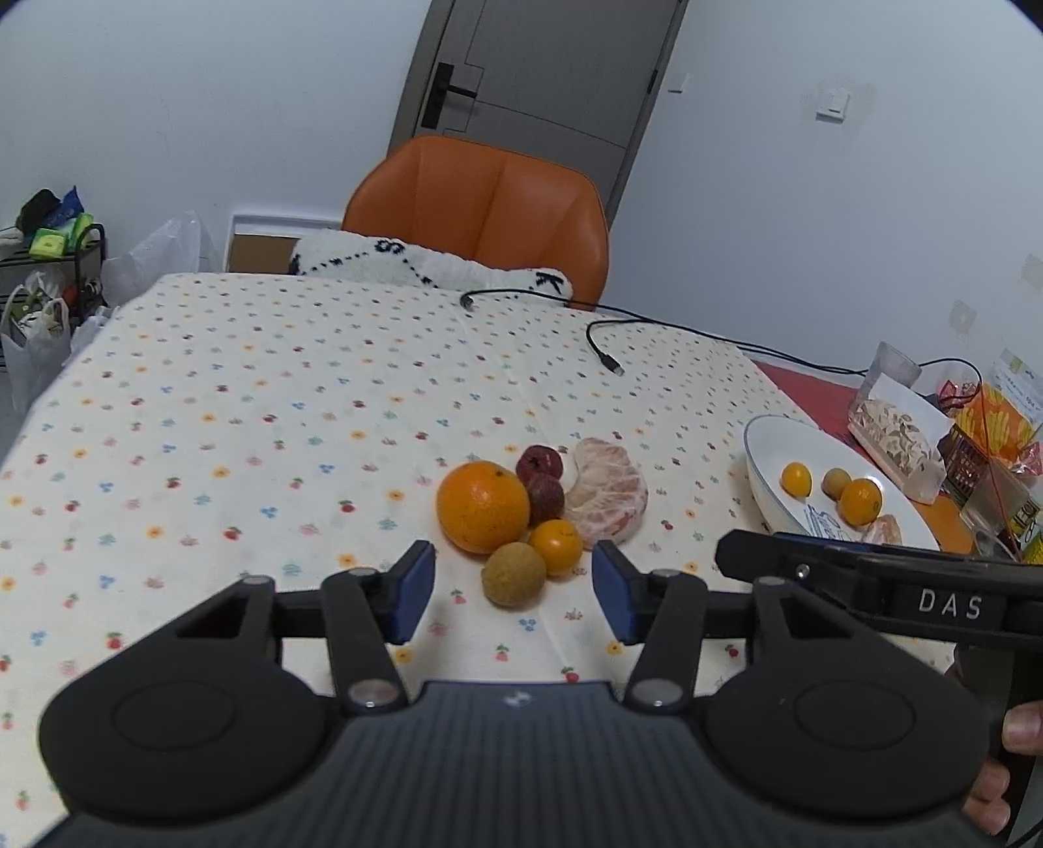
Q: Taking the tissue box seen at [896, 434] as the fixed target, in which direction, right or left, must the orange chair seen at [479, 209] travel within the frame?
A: Right.
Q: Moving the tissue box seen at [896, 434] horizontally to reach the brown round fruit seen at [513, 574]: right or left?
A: Left.
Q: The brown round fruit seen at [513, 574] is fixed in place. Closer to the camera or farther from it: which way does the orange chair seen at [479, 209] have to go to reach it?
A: Closer.
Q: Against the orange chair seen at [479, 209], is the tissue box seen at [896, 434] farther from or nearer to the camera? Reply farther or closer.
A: Closer.
